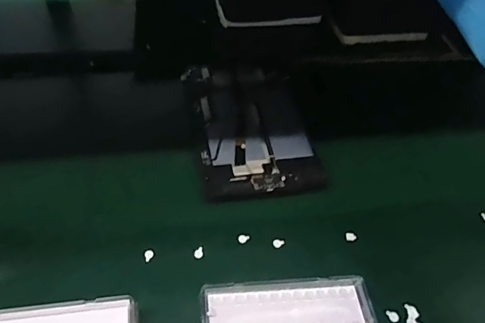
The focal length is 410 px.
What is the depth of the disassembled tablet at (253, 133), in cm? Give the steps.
Endpoints: (241, 67), (267, 196)
Physical size ≈ 18.2 cm
Apparent size = √((267 - 241)² + (196 - 67)²) = 132 px
Depth = focal length × physical size / apparent size = 410 × 18.2 / 132 = 56.5 cm
